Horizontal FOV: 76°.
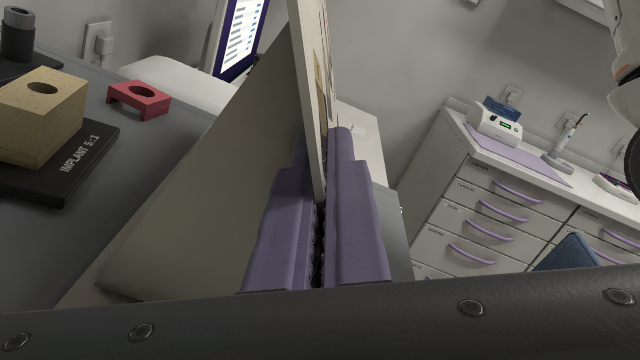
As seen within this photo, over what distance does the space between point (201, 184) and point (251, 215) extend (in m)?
0.033

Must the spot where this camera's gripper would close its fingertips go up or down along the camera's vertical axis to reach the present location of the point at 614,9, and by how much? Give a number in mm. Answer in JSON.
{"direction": "up", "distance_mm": 135}

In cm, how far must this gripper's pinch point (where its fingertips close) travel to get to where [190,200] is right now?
8.5

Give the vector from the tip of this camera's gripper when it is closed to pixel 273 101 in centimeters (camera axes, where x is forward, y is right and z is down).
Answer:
(-0.1, -2.7, -2.5)

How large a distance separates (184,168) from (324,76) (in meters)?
0.096

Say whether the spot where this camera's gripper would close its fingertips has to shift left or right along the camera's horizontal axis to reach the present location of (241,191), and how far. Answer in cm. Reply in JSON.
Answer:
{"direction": "left", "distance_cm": 4.7}

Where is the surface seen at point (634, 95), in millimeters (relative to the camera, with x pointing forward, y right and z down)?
(345, 264, -71)

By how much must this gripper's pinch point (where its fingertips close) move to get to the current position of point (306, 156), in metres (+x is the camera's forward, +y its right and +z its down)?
(-0.038, -0.009, 0.005)

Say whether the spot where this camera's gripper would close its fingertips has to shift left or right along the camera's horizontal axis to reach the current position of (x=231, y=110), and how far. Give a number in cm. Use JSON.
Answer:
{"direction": "left", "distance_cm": 4.8}

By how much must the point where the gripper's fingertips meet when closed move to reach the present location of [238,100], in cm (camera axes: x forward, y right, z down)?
(-0.1, -4.4, -2.5)

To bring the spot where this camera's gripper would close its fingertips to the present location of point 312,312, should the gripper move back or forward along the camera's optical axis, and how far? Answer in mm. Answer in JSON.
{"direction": "back", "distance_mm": 134}

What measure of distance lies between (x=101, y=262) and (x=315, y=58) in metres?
0.212

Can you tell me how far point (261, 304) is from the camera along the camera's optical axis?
0.077m

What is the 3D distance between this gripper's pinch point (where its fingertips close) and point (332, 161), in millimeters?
45

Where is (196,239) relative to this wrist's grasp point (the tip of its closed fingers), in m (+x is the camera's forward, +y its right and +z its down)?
(0.036, -0.077, 0.050)

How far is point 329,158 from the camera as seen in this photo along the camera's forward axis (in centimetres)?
16.7

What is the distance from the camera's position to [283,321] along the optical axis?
7.3cm

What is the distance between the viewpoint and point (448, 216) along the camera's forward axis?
1.677m

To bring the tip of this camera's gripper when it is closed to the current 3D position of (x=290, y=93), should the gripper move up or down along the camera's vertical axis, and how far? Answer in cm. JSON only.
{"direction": "up", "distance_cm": 2.8}

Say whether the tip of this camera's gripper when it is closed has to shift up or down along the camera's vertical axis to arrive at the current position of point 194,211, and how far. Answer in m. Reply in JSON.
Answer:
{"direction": "down", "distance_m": 0.033}
